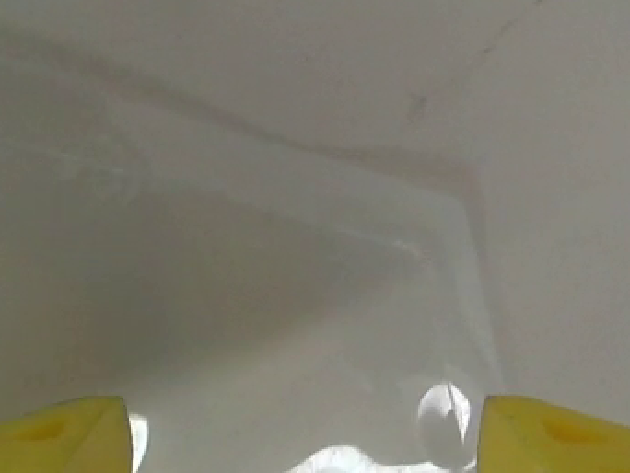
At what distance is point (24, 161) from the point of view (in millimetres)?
93

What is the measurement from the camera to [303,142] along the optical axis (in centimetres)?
10.7

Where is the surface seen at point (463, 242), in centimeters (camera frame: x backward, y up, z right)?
(-12.2, -0.1, 2.5)

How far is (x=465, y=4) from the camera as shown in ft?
0.364

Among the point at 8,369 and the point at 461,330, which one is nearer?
the point at 8,369

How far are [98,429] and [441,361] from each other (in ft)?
0.208

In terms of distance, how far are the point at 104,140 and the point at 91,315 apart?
0.081 ft

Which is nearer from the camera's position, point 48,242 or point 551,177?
point 48,242

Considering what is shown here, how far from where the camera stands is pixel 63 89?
9.2 cm

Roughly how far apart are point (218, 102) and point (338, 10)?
22 mm

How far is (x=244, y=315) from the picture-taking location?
0.111 metres

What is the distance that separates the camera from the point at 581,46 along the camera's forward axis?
12.1 cm

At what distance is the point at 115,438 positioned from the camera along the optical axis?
89 mm

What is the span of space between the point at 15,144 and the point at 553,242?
9.0cm

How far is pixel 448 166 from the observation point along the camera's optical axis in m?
0.117

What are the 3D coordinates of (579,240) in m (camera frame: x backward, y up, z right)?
(-0.132, 0.000, 0.047)

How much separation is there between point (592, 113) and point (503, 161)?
2.0 centimetres

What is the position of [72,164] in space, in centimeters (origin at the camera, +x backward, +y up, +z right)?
(-9.5, 1.0, -3.2)

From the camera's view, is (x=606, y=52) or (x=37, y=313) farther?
(x=606, y=52)

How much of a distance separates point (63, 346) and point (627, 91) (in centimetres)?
10.3

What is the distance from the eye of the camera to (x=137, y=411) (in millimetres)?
108
